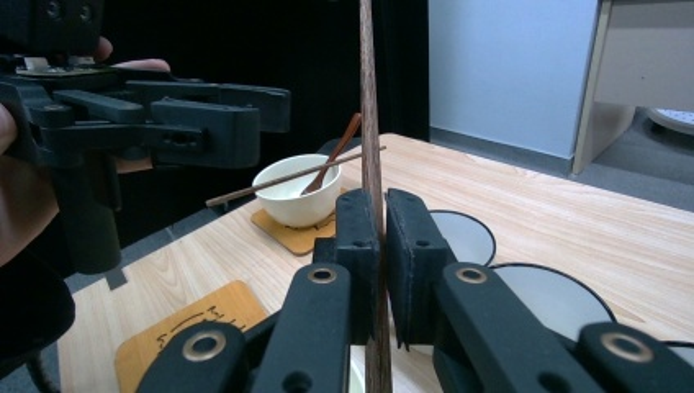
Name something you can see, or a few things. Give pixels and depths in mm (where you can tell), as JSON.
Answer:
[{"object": "long dark wooden chopstick", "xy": [365, 123]}, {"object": "small white bowl", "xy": [295, 192]}, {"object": "wooden spoon", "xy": [346, 135], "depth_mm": 505}]

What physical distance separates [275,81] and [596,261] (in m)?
1.14

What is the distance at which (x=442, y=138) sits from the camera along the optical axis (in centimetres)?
194.8

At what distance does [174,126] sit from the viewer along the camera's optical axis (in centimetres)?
13.4

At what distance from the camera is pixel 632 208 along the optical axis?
16.30 inches

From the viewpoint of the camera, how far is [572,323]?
22.7 centimetres

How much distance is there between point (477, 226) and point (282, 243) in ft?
0.86

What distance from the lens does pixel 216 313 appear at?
378 millimetres

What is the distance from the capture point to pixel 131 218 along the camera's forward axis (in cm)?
116.8

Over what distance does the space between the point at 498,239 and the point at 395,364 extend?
194mm

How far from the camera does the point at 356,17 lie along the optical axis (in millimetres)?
1391

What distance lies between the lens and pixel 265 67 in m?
1.23

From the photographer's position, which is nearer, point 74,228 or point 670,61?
point 74,228

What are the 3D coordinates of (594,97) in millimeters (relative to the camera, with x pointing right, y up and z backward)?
(941, 374, -1335)

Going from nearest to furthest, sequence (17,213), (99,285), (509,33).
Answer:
1. (17,213)
2. (99,285)
3. (509,33)

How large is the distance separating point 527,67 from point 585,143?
1.268 ft

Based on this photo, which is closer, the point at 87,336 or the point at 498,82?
the point at 87,336

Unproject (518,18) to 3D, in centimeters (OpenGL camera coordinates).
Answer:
(67.0, 69.2, -137.7)
